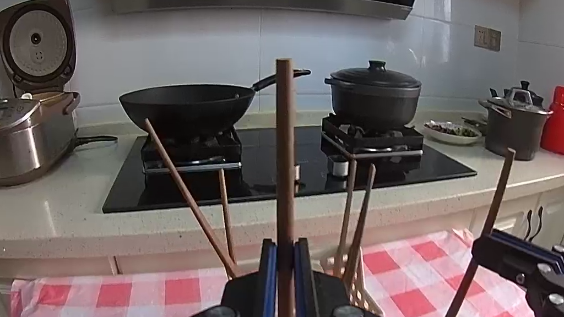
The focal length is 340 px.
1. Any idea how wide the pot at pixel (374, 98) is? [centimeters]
15.6 centimeters, roughly.
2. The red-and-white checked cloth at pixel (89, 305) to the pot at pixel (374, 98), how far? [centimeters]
Straight line: 69.5 centimeters.
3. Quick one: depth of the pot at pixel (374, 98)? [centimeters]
Its depth is about 74.3 centimeters.
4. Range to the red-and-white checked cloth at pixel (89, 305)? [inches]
Close to 16.8 inches.
